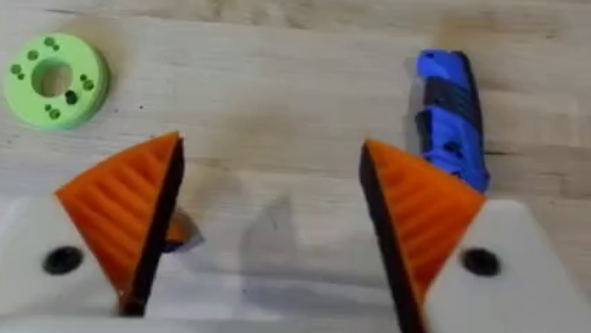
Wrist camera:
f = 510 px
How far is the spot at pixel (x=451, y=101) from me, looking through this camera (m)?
Approximately 0.437 metres.
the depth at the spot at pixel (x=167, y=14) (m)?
Approximately 0.481 metres.
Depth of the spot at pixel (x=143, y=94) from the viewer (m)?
Approximately 0.467 metres.
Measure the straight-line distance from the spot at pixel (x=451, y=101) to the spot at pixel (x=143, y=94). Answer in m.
Approximately 0.272 metres.
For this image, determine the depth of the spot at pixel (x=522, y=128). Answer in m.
Approximately 0.474 metres.
